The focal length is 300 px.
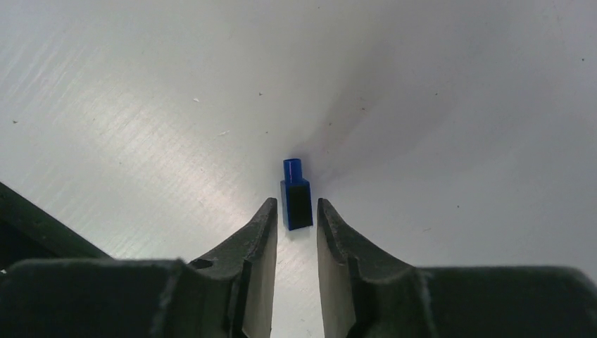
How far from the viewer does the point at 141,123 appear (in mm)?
149

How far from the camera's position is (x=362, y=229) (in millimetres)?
171

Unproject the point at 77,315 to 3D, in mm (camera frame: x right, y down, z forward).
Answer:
(-23, 15, 31)

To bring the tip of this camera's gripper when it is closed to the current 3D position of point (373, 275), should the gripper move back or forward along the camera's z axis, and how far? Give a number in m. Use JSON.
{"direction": "back", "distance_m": 0.087}

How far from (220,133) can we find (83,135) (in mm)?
67

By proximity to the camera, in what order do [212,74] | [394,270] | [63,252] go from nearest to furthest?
[394,270] → [212,74] → [63,252]

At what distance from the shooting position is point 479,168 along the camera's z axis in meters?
0.165

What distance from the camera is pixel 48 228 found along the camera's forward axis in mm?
161

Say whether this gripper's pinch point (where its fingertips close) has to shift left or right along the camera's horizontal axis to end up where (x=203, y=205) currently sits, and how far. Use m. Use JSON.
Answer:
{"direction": "left", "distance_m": 0.050}

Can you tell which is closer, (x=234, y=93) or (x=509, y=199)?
(x=234, y=93)

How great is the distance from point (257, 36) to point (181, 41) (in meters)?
0.035

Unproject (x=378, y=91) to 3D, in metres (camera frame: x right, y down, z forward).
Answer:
(0.039, -0.039, 0.151)

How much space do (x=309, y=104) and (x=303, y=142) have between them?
19 millimetres

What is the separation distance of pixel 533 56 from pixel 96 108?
218 mm

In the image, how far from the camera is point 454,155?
6.40 inches

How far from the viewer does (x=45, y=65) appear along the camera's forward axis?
0.139 metres

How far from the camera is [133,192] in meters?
0.158

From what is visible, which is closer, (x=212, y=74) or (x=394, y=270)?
(x=394, y=270)

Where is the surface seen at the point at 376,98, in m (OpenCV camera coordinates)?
(0.038, -0.035, 0.152)

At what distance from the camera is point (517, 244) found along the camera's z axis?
0.180 metres

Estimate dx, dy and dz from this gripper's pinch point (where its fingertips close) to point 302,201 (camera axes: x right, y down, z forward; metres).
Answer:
(0.002, -0.001, 0.002)

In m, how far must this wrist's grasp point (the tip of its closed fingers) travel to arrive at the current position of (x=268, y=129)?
0.040

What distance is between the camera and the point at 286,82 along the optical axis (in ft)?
0.484

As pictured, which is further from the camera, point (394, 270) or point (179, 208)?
point (179, 208)

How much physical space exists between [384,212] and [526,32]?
0.373 ft

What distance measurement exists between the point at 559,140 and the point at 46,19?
26.1 cm

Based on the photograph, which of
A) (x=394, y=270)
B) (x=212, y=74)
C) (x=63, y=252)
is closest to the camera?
(x=394, y=270)
